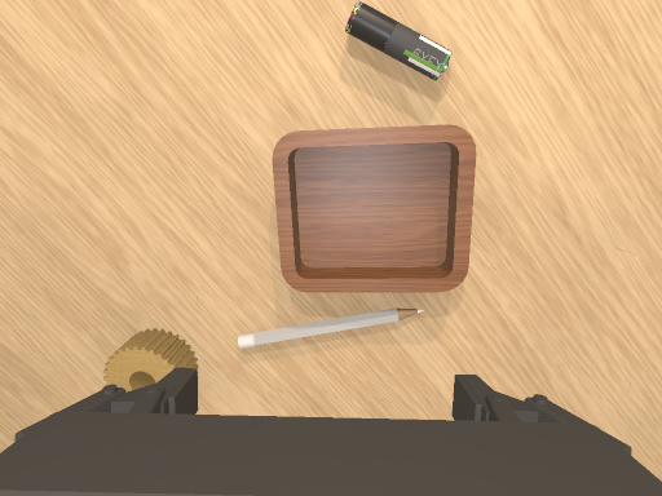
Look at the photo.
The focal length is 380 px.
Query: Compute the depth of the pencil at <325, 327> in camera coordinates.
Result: About 227 millimetres
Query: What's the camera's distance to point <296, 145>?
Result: About 186 millimetres
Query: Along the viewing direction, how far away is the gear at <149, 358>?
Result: About 227 millimetres
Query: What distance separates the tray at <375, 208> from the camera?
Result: About 209 millimetres
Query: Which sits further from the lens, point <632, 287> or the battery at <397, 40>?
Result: Point <632, 287>
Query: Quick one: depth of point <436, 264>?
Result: About 215 millimetres
